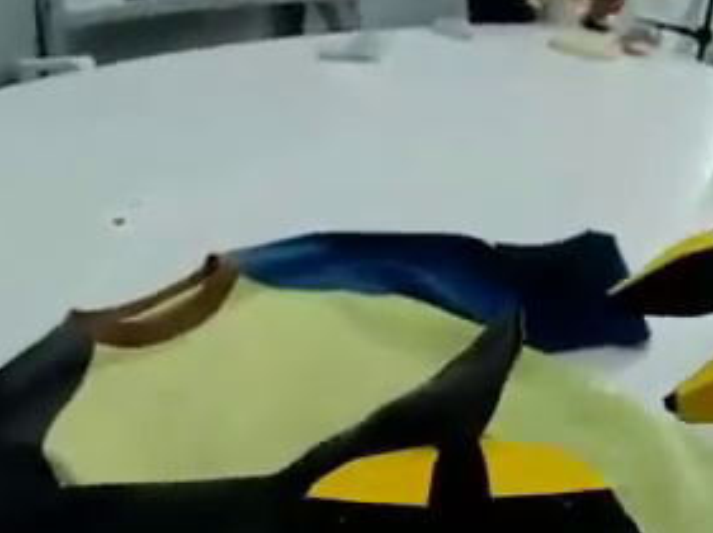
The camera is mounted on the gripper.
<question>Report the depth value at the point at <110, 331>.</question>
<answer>33.5 cm.</answer>
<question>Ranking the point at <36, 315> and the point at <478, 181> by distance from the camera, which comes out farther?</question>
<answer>The point at <478, 181>.</answer>
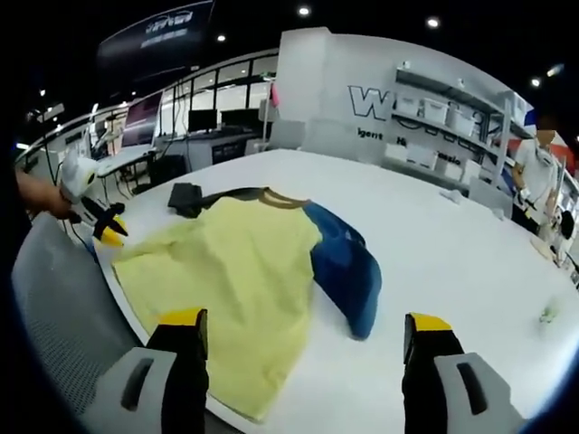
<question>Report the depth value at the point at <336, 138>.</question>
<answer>155.0 cm.</answer>
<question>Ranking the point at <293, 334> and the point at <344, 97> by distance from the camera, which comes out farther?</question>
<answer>The point at <344, 97>.</answer>
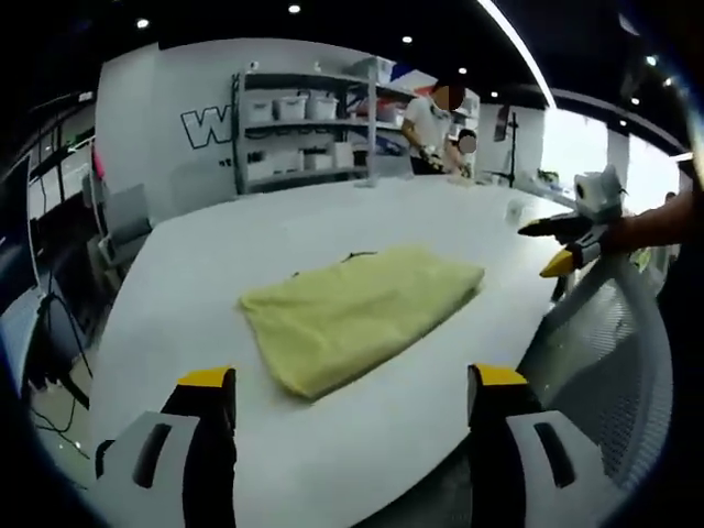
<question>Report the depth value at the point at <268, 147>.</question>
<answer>245.0 cm.</answer>
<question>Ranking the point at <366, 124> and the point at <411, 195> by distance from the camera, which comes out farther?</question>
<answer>The point at <366, 124>.</answer>
